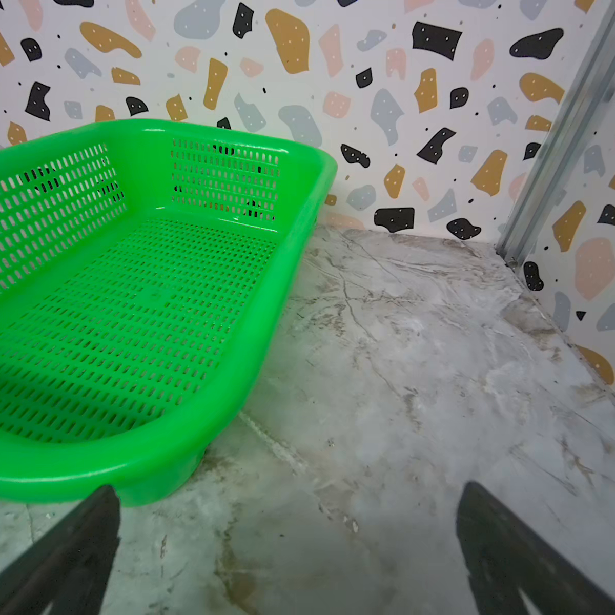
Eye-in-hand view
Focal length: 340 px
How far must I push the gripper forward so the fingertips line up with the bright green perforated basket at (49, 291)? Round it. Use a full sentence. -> For the fingertips to be even with the bright green perforated basket at (49, 291), the arm must advance 8 in.
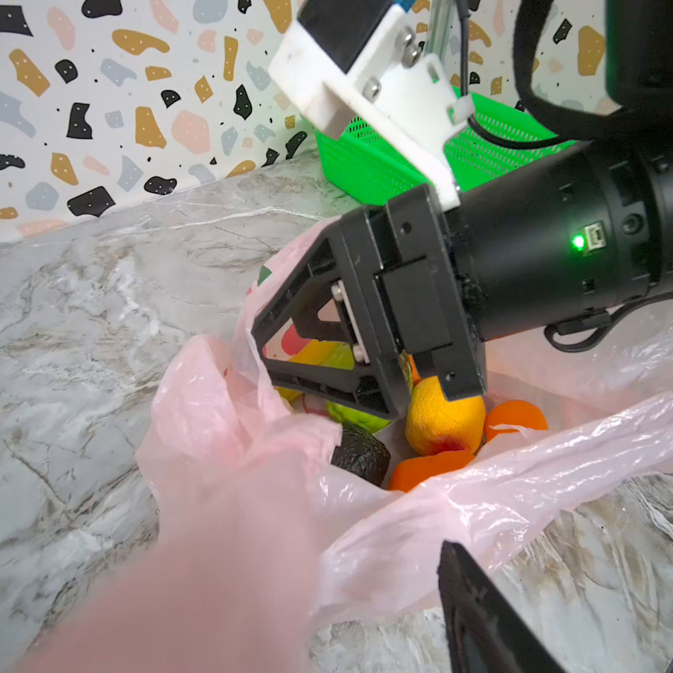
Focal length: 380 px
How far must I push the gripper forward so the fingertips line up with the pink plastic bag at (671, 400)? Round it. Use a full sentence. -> For the fingertips to be even with the pink plastic bag at (671, 400), the arm must advance 3 in.
